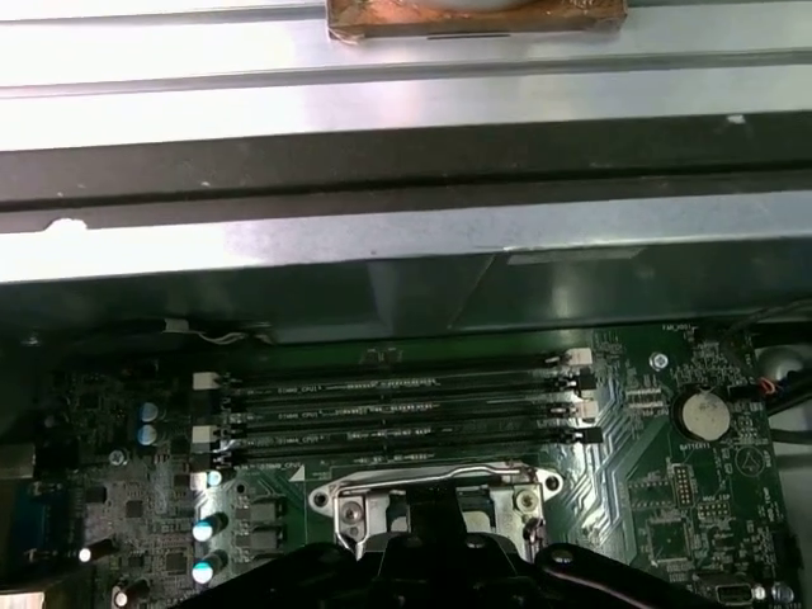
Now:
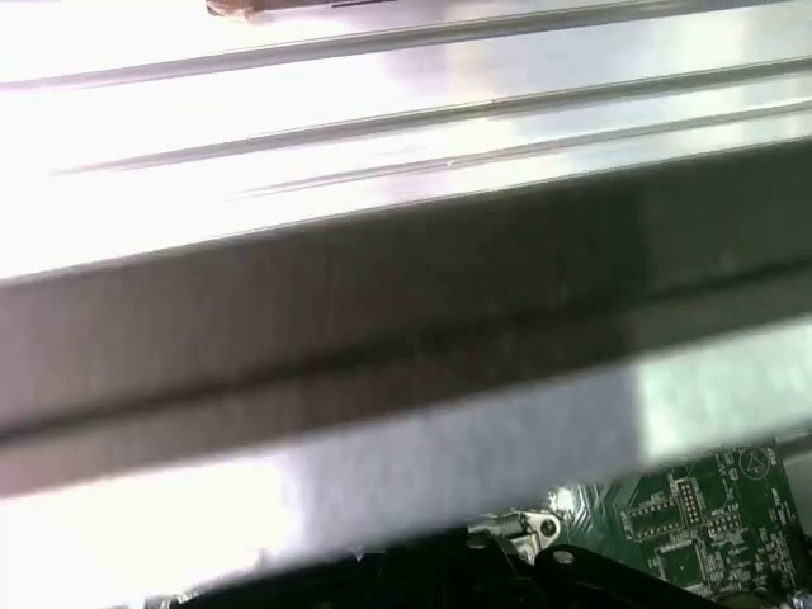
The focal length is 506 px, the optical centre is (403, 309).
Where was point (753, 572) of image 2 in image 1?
[735, 558]
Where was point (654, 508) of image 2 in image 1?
[649, 484]
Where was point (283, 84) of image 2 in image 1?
[380, 97]
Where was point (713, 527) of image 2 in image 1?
[703, 510]
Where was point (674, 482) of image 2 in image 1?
[671, 465]
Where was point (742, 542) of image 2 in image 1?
[729, 529]
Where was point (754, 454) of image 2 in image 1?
[750, 454]
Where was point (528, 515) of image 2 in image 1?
[535, 468]
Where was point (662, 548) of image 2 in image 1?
[653, 520]
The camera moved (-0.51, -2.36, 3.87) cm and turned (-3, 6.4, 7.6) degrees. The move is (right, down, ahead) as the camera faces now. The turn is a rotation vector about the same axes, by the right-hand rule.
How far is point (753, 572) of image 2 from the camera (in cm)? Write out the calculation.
Match in image 1: (735, 558)
Lens distortion: small
Corrected for the turn = (735, 558) rotated by (3, -6.4, -7.6) degrees = (679, 473)
Parallax in y = 473 − 572 = -99 px
Pixels from centre = 473 − 309 = 164 px
Depth = (focal length × move down − pixels from centre × move ahead) ÷ parallax = (506 × (-2.36) − 164 × 3.87) ÷ (-99) = (-1194.16 − 634.68) ÷ (-99) = -1828.84 ÷ (-99) = 18.5 cm
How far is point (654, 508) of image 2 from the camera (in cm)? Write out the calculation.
Match in image 1: (649, 484)
Lens distortion: small
Corrected for the turn = (649, 484) rotated by (3, -6.4, -7.6) degrees = (597, 419)
Parallax in y = 419 − 508 = -89 px
Pixels from centre = 419 − 309 = 110 px
Depth = (focal length × move down − pixels from centre × move ahead) ÷ parallax = (506 × (-2.36) − 110 × 3.87) ÷ (-89) = (-1194.16 − 425.7) ÷ (-89) = -1619.86 ÷ (-89) = 18.2 cm
